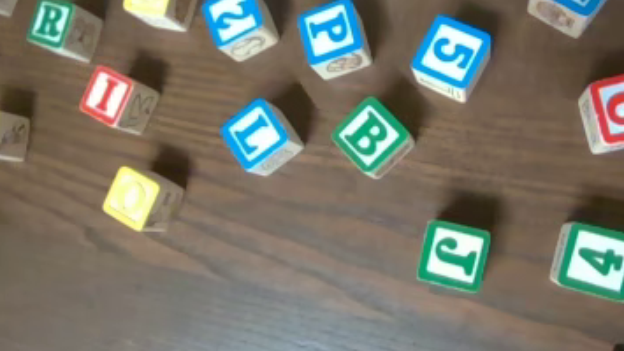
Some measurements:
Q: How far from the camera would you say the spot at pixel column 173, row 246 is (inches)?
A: 13.8
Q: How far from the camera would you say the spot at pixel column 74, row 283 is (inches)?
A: 14.5
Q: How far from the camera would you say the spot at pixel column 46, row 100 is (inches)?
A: 15.3
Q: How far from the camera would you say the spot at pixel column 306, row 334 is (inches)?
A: 12.7
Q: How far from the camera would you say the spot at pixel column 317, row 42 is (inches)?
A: 12.0
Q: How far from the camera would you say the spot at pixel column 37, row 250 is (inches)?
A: 14.9
